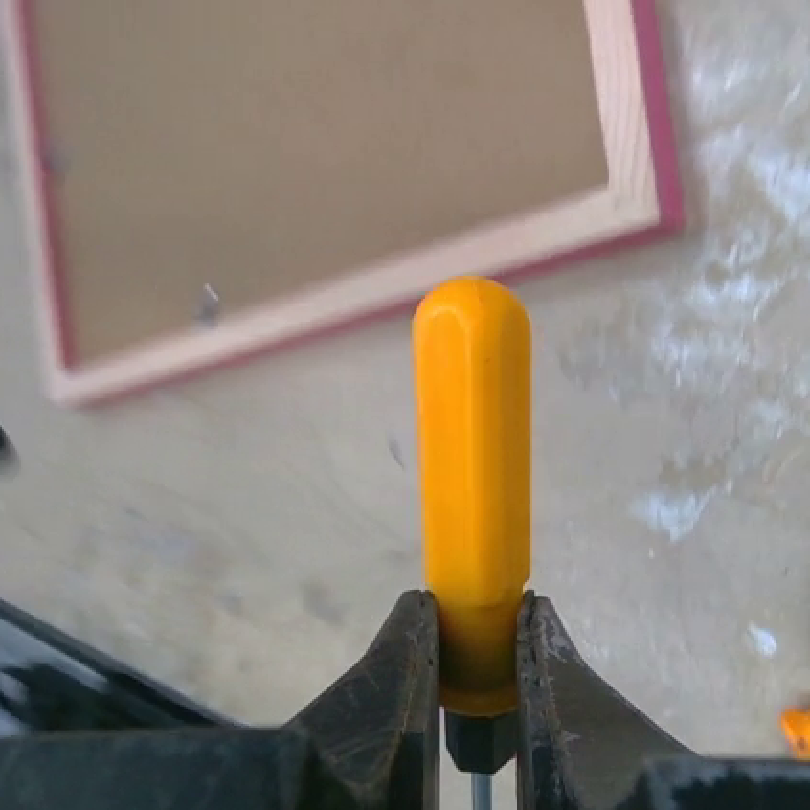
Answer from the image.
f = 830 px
Q1. How far into the scene is the yellow cylindrical tool handle, counting from the camera?
A1. About 117 millimeters

Q2. I'd like the real length of the yellow cylindrical tool handle, please.
A2. About 71 millimeters

Q3. Judging by the image, how wide do you think the yellow cylindrical tool handle is?
A3. About 17 millimeters

